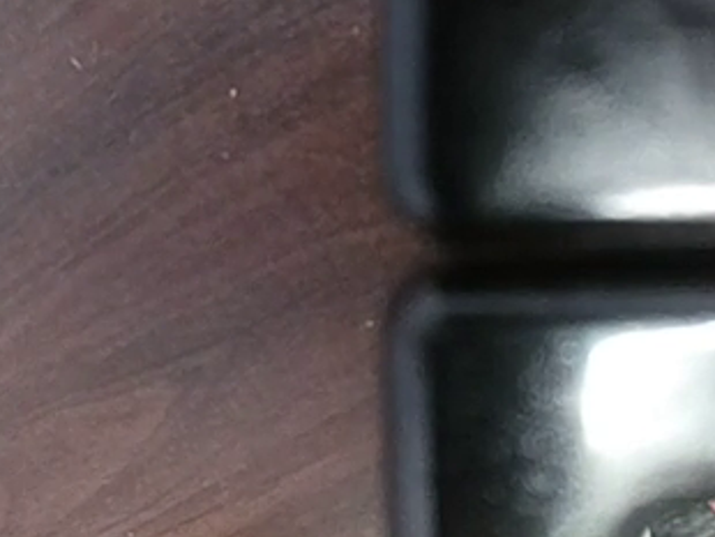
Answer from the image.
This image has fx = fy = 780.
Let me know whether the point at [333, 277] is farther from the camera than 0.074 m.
Yes.
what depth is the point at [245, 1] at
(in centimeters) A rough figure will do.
17 cm.
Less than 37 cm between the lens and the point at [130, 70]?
Yes.
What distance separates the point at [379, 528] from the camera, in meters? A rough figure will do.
0.18 m.
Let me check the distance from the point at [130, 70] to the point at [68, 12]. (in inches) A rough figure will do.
1 in.
